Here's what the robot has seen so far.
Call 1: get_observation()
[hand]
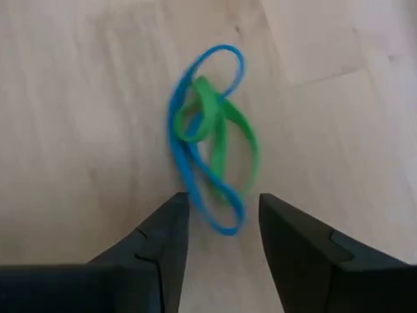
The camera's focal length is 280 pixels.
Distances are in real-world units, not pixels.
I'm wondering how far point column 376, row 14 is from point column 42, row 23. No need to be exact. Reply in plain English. 16 cm or so.
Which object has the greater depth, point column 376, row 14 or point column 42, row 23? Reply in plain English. The farther one is point column 376, row 14.
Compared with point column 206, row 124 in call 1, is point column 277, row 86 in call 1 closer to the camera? No
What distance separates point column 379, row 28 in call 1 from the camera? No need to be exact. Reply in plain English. Looks like 15 cm.
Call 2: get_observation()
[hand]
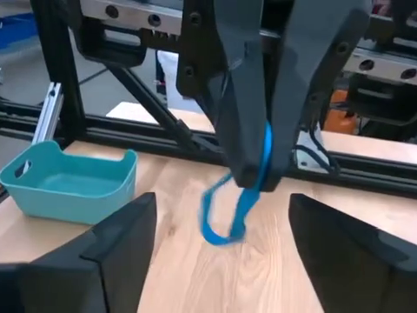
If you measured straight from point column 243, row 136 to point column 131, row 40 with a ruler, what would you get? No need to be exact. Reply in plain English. approx 10 cm
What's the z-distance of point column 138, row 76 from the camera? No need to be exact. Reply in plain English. It's roughly 42 cm from the lens.
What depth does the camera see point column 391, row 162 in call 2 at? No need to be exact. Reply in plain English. Somewhere near 47 cm.
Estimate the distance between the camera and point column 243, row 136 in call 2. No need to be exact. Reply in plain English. Looks like 8 cm.
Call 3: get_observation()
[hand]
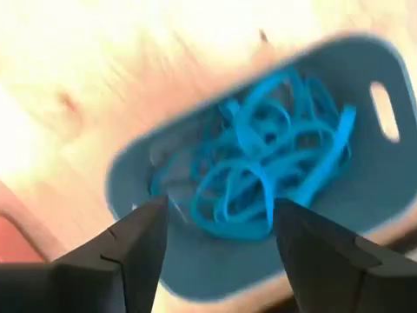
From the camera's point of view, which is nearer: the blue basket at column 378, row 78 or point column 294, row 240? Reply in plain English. Point column 294, row 240 is the nearer one.
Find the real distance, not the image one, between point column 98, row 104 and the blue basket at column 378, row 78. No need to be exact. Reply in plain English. Just about 16 cm.
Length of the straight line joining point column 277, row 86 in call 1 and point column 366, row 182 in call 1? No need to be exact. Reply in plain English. 6 cm or so.
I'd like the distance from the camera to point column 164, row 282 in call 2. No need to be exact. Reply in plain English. Estimated at 29 cm.
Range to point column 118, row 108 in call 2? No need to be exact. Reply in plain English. Looks like 61 cm.
